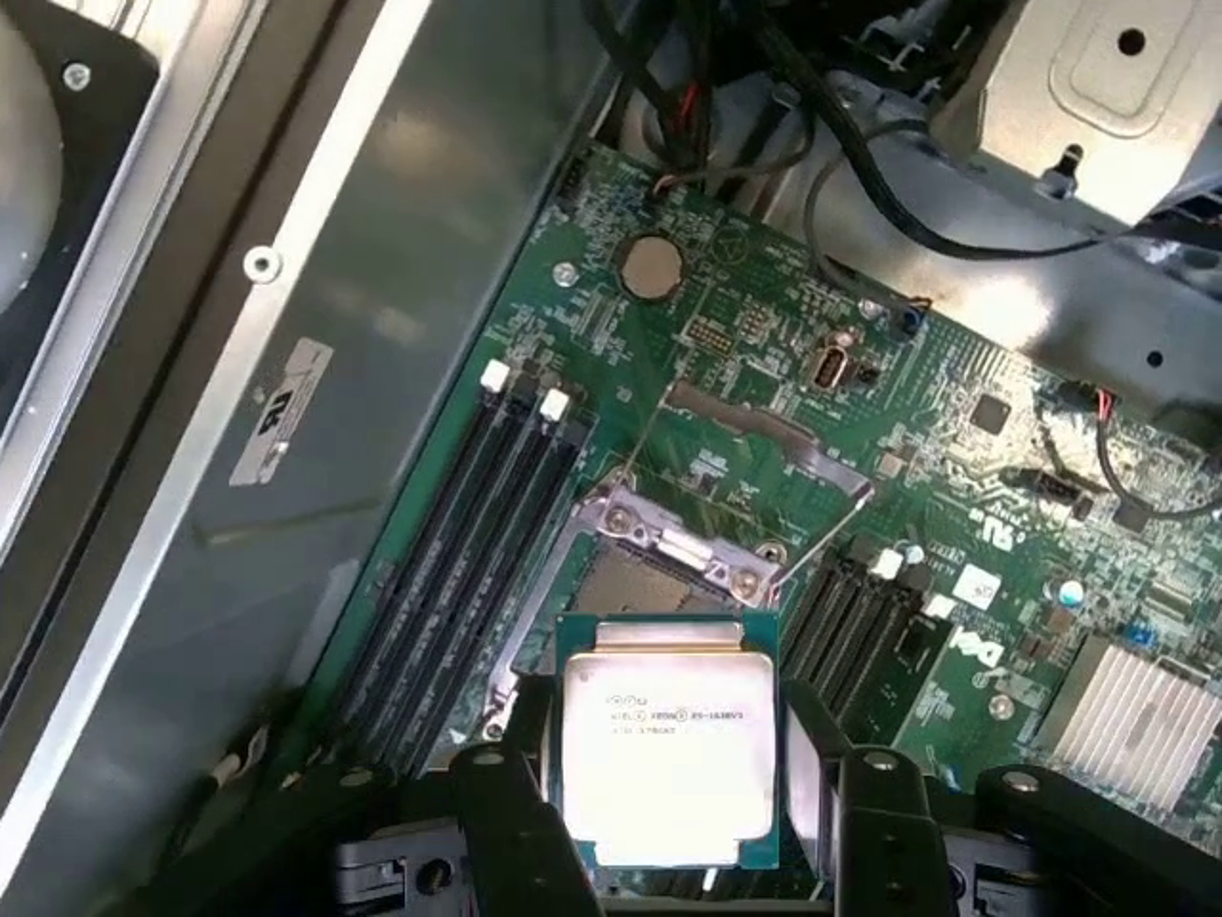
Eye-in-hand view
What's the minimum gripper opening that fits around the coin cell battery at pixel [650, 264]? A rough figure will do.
About 2 cm.
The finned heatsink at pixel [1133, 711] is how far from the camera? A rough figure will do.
About 24 cm.
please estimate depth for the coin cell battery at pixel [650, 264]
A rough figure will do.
About 24 cm.
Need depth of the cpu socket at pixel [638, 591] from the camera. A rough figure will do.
About 25 cm.
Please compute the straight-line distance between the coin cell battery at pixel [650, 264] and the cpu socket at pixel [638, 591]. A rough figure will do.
About 11 cm.
